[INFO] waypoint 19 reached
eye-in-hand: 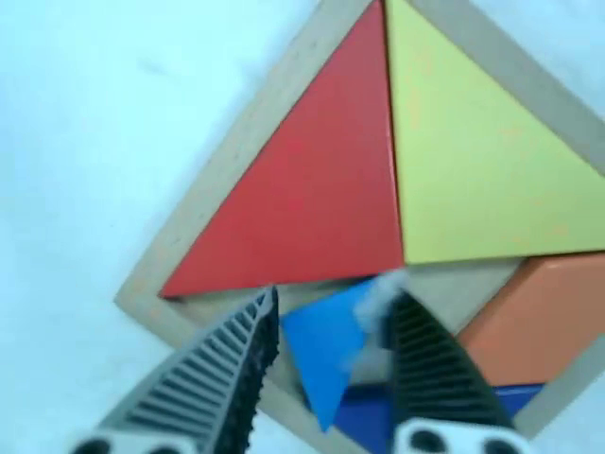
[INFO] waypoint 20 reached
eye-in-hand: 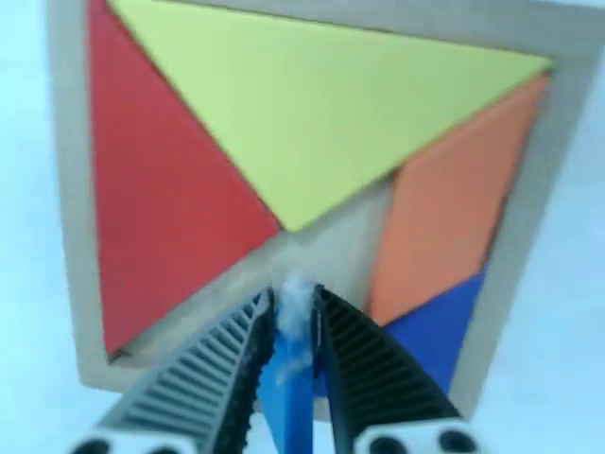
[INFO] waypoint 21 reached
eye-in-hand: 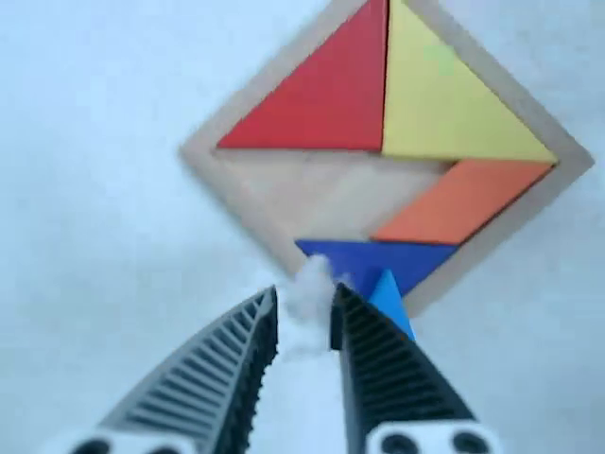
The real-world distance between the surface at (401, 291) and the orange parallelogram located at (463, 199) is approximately 45 mm.
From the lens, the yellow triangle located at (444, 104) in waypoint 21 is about 173 mm away.
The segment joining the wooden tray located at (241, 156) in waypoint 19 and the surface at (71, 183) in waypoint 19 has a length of 53 mm.
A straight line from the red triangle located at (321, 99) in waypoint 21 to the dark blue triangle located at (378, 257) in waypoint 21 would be 70 mm long.
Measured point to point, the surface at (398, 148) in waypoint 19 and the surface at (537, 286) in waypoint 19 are 53 mm apart.
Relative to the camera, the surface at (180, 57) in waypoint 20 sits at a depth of 101 mm.
